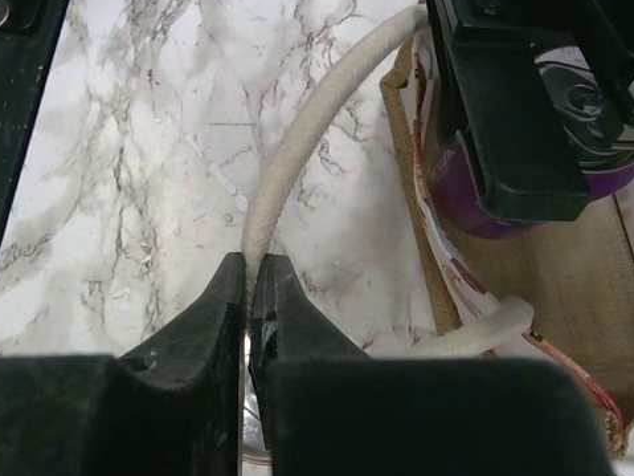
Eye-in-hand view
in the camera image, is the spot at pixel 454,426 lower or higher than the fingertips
Lower
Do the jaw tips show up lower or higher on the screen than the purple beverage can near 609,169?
Lower
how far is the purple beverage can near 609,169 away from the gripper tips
Approximately 0.128 m
